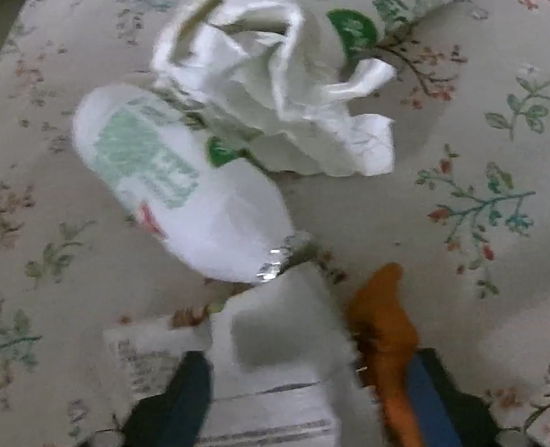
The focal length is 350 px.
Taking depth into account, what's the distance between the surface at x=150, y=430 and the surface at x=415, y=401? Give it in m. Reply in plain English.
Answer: A string stretched from the surface at x=150, y=430 to the surface at x=415, y=401 would measure 0.066 m.
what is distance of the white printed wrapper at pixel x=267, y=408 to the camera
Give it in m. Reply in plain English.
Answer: The white printed wrapper at pixel x=267, y=408 sits 0.095 m from the camera.
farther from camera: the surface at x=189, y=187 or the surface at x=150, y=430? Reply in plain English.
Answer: Comparing the surface at x=150, y=430 and the surface at x=189, y=187, the more distant object is the surface at x=189, y=187.
